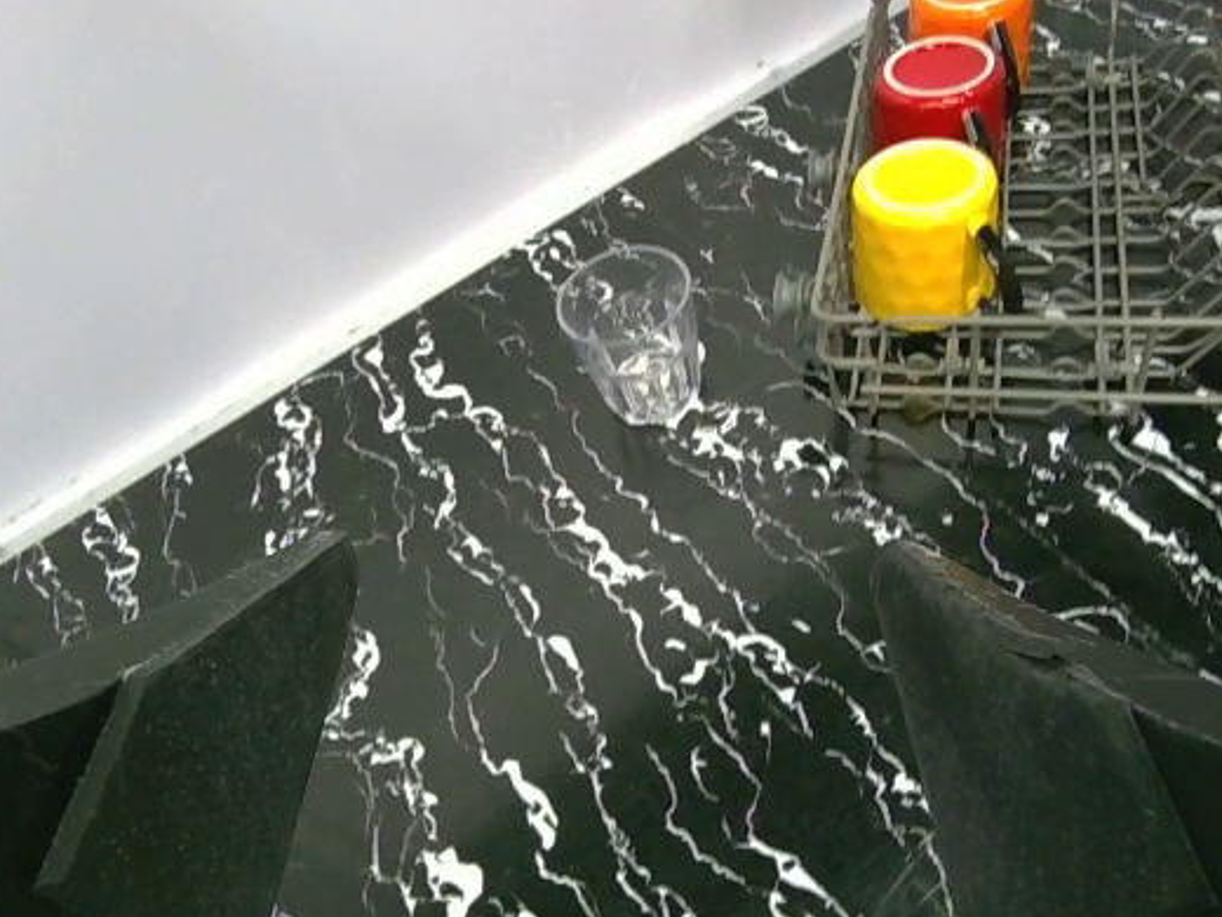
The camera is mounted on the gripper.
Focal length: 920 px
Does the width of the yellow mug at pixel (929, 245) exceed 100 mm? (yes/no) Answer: no
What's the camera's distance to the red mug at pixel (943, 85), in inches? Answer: 23 in
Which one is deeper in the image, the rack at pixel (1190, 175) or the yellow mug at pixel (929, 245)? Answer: the rack
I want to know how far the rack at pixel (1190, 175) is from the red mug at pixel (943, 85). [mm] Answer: 186 mm
